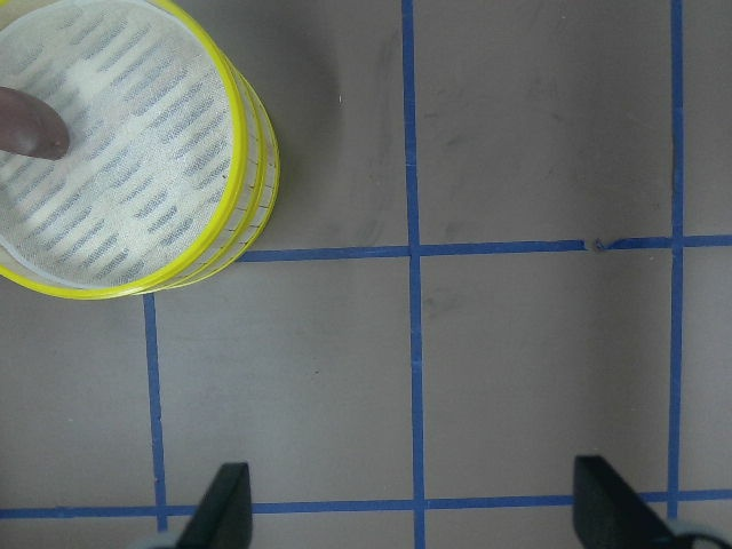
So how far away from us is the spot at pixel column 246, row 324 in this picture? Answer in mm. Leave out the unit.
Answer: 486
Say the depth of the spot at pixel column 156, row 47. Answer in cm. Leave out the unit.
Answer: 38.0
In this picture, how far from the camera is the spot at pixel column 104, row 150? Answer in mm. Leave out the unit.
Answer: 388
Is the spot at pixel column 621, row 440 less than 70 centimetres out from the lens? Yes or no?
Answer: Yes.
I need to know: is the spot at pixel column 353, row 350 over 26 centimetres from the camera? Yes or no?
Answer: Yes.
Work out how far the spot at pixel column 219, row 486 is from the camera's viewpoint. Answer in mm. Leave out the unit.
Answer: 129
